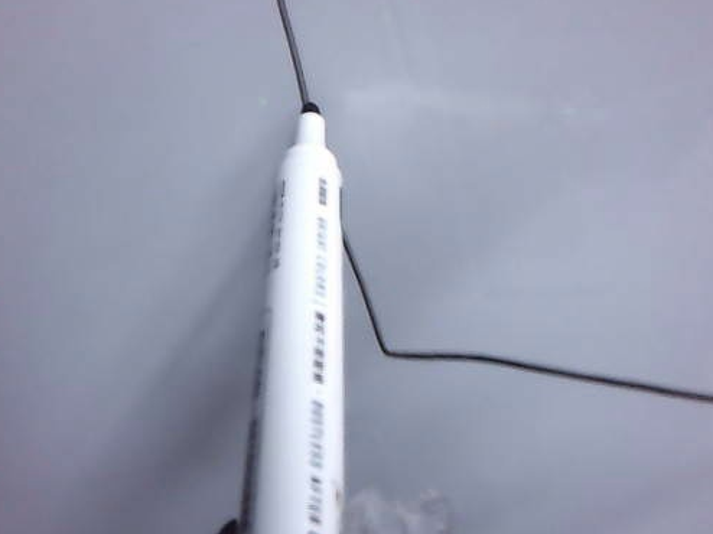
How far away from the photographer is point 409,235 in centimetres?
17.3

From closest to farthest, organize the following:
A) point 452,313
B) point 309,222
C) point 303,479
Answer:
1. point 303,479
2. point 309,222
3. point 452,313

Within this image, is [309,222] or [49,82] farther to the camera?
[49,82]

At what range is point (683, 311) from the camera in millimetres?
158

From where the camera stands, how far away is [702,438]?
0.572 feet

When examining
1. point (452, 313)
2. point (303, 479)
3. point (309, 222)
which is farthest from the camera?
point (452, 313)

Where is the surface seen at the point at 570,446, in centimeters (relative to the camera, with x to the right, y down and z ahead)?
(6.3, 5.3, 19.1)

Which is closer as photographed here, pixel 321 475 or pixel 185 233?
pixel 321 475

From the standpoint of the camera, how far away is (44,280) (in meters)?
0.234

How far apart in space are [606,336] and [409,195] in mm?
62

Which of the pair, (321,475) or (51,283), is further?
(51,283)

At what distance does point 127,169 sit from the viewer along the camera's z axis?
19.5 cm

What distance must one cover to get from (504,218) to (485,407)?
0.209 ft

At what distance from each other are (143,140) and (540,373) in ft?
0.424

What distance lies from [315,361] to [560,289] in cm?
8.6

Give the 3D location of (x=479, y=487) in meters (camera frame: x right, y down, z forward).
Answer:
(0.040, 0.072, 0.214)

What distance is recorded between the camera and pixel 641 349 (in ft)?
0.547

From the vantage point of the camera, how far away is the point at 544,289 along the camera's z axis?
16.7cm

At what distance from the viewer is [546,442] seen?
194mm

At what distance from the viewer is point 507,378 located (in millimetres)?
187

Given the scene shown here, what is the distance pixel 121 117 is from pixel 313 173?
0.278ft

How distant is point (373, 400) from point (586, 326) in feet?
0.239

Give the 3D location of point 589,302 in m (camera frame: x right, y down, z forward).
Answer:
(0.058, 0.009, 0.165)
